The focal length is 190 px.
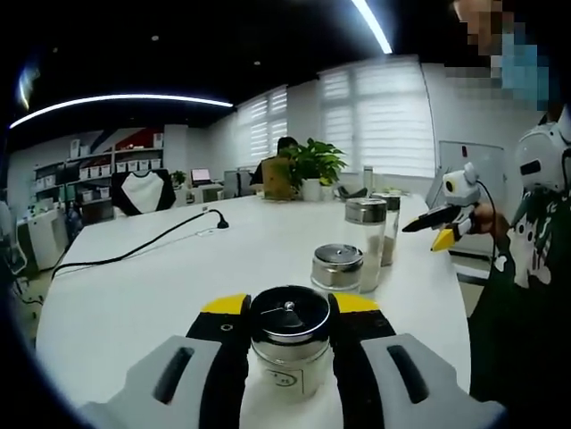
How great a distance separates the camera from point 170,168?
13.141 feet

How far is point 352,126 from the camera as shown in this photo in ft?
7.67

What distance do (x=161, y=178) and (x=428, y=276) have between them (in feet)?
4.59

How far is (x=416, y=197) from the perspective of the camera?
1277 millimetres

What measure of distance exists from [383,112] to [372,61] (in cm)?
87.1

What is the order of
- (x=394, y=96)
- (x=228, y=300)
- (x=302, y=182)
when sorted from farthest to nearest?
(x=394, y=96) > (x=302, y=182) > (x=228, y=300)

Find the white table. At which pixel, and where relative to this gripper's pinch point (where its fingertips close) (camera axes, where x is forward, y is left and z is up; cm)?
[161, 295], offset (7.5, 18.3, -6.7)

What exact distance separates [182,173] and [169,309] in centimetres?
326.5

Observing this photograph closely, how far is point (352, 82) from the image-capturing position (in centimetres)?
216.8

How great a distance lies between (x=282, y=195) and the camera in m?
1.08

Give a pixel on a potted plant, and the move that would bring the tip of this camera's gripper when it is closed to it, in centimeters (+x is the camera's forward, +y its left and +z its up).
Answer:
(312, 166), offset (89.8, -11.8, 30.4)

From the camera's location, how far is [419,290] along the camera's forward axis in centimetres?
20.4

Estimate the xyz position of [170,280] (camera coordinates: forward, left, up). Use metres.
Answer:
(0.242, 0.194, -0.109)

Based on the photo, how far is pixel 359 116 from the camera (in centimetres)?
224.8

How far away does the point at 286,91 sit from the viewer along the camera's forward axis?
2894 millimetres

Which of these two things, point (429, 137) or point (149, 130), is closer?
point (429, 137)

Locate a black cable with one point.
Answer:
(143, 246)

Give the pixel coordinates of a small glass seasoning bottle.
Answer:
(287, 359)

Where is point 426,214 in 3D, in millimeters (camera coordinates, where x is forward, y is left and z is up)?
(336, -294, -6)

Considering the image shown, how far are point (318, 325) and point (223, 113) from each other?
5212mm

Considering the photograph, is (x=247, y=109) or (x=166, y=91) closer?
(x=166, y=91)
